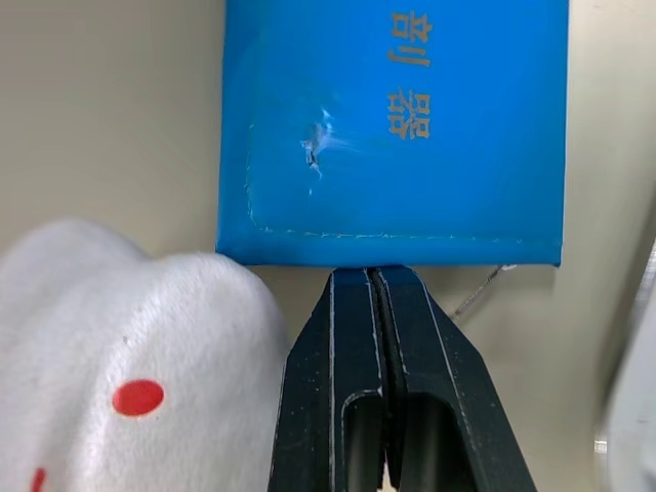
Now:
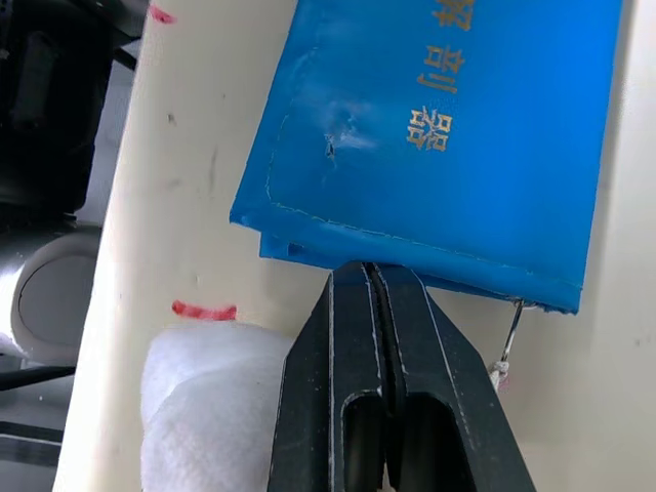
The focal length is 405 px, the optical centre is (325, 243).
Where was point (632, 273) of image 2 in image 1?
hidden
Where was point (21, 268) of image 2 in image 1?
out of view
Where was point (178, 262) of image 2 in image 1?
out of view
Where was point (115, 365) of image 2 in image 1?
out of view
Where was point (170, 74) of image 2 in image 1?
out of view
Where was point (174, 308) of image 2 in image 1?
out of view
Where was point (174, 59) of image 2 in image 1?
out of view
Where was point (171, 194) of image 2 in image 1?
out of view
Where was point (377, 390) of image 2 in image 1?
on the gripper
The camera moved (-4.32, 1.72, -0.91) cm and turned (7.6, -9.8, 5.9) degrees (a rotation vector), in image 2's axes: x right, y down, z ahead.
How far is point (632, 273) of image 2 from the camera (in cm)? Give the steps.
Same point in image 1: hidden, so can't triangulate
Depth by eye: about 11.3 cm
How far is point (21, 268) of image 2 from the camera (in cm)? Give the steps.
Same point in image 1: out of view, so can't triangulate
Depth by eye: about 23.6 cm
